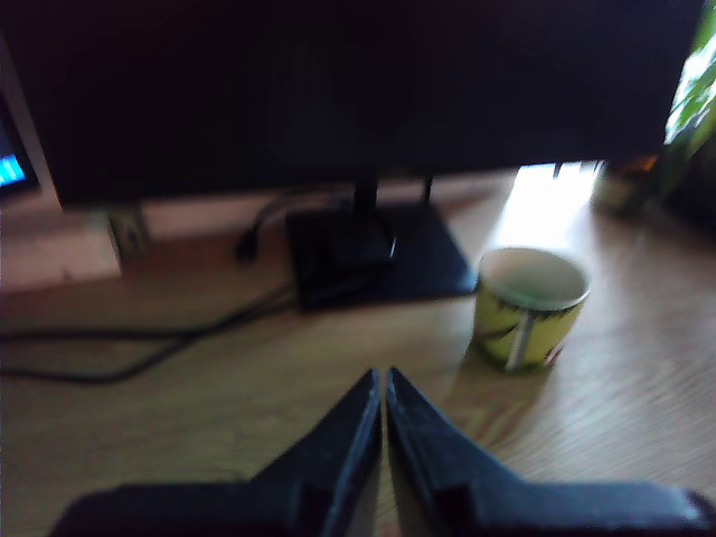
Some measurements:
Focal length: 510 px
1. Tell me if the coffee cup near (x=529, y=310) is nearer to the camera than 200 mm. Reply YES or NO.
NO
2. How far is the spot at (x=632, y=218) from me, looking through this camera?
About 617 mm
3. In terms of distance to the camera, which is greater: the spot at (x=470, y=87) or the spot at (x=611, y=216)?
The spot at (x=611, y=216)
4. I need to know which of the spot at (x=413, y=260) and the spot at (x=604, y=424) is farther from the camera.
The spot at (x=413, y=260)
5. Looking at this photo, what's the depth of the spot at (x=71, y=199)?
About 411 mm
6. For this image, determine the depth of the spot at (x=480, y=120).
About 433 mm
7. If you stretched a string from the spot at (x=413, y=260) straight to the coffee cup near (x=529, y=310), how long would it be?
About 175 mm
